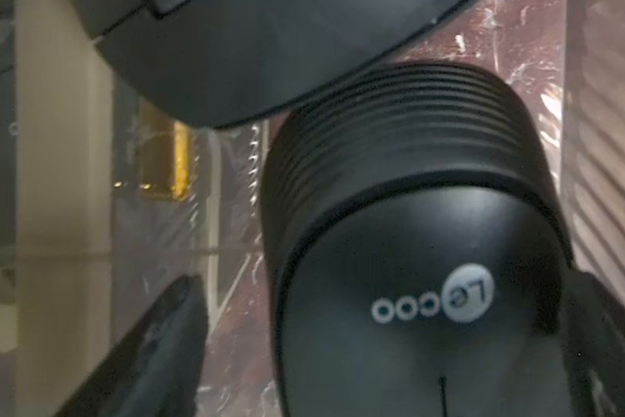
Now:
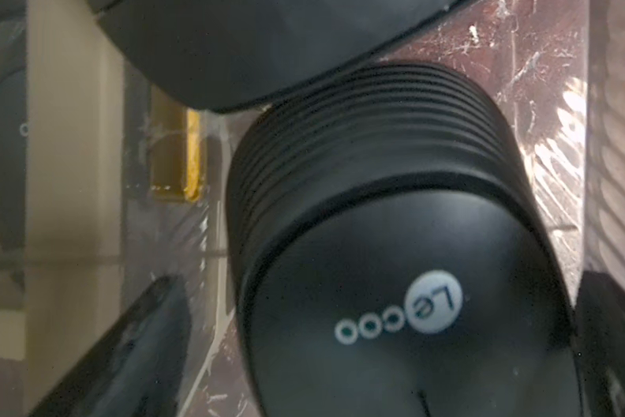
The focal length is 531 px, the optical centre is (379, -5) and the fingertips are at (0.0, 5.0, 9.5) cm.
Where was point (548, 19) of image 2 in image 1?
[536, 31]
